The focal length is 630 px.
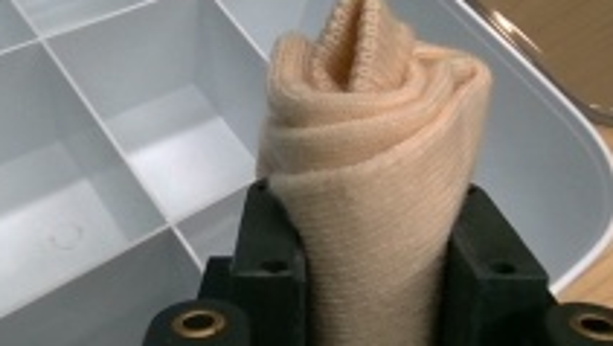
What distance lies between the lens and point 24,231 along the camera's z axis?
0.735ft

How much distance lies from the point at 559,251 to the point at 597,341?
0.471 feet

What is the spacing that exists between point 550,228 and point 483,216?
0.451 ft

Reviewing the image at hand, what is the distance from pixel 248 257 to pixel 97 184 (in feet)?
0.541

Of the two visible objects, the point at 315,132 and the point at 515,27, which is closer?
the point at 315,132

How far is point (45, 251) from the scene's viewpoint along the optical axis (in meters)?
0.221

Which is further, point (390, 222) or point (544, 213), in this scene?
point (544, 213)

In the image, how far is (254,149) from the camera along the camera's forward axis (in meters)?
0.255

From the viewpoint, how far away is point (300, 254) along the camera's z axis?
0.268 feet

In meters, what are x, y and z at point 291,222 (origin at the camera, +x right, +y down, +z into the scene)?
(-0.002, 0.007, 0.088)

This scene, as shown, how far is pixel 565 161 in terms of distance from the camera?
208 mm

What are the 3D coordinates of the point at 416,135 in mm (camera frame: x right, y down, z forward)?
(14, -5, 83)

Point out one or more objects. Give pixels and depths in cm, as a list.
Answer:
- rolled peach sock [376,190]: 8.1 cm

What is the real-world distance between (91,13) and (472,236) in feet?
0.821

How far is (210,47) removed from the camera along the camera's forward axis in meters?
0.246

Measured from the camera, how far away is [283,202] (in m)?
0.088

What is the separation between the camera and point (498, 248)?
8.1 centimetres

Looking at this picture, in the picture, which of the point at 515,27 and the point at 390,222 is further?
the point at 515,27
